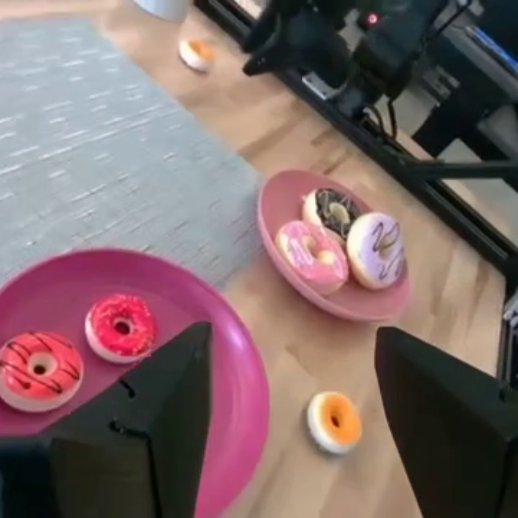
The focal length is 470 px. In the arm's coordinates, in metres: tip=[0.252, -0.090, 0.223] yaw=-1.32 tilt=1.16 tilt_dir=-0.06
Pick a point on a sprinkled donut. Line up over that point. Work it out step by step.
Sprinkled donut: at (39, 371)
Where the gripper would land: below the picture
Error right in the picture ≈ -0.027 m
Error up in the picture ≈ 0.079 m
Picture right, in the arm's axes = (cos(yaw), sin(yaw)) = (cos(-1.32), sin(-1.32)) = (0.248, -0.969)
Picture up, in the arm's axes = (-sin(yaw), cos(yaw)) = (0.969, 0.248)
Move = error right * picture right + error up * picture up = -0.027 * (0.248, -0.969) + 0.079 * (0.969, 0.248) = (0.070, 0.046) m
Target = tip + move = (0.252, -0.090) + (0.070, 0.046) = (0.322, -0.044) m
Distance to move = sqrt(0.070^2 + 0.046^2) = 0.084 m
Lined up already (within 0.02 m)? 0.084 >= 0.02, so no
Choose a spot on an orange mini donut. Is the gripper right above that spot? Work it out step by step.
Orange mini donut: at (333, 416)
Where the gripper would land: below the picture
Error right in the picture ≈ 0.208 m
Error up in the picture ≈ 0.105 m
Picture right, in the arm's axes = (cos(yaw), sin(yaw)) = (cos(-1.32), sin(-1.32)) = (0.248, -0.969)
Picture up, in the arm's axes = (-sin(yaw), cos(yaw)) = (0.969, 0.248)
Move = error right * picture right + error up * picture up = 0.208 * (0.248, -0.969) + 0.105 * (0.969, 0.248) = (0.153, -0.176) m
Target = tip + move = (0.252, -0.090) + (0.153, -0.176) = (0.405, -0.266) m
Distance to move = sqrt(0.153^2 + (-0.176)^2) = 0.233 m
Lined up (within 0.02 m)? 0.233 >= 0.02, so no
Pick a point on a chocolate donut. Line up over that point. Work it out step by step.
Chocolate donut: at (330, 207)
Where the gripper would land: below the picture
Error right in the picture ≈ 0.201 m
Error up in the picture ≈ 0.328 m
Picture right, in the arm's axes = (cos(yaw), sin(yaw)) = (cos(-1.32), sin(-1.32)) = (0.248, -0.969)
Picture up, in the arm's axes = (-sin(yaw), cos(yaw)) = (0.969, 0.248)
Move = error right * picture right + error up * picture up = 0.201 * (0.248, -0.969) + 0.328 * (0.969, 0.248) = (0.368, -0.113) m
Target = tip + move = (0.252, -0.090) + (0.368, -0.113) = (0.620, -0.203) m
Distance to move = sqrt(0.368^2 + (-0.113)^2) = 0.385 m
Lined up already (within 0.02 m)? 0.385 >= 0.02, so no
